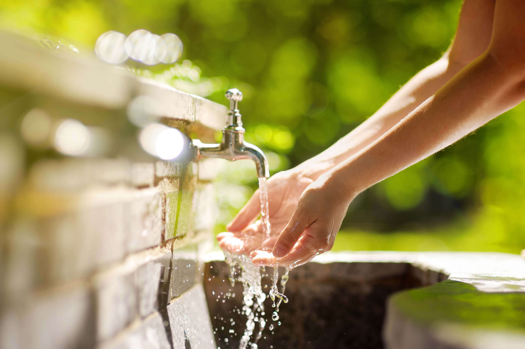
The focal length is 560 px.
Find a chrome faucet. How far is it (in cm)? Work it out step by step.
Location: (232, 140)
Edge pixels: (226, 92), (258, 177)
Size in pixels = sqrt((258 - 226)^2 + (177 - 92)^2) = 91 px
True size ≈ 12.0 cm
Distance = focal length * true size / size in pixels = 560 * 12.0 / 91 = 73.8 cm
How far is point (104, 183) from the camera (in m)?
0.523
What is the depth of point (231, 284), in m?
0.857
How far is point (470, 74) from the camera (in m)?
0.597
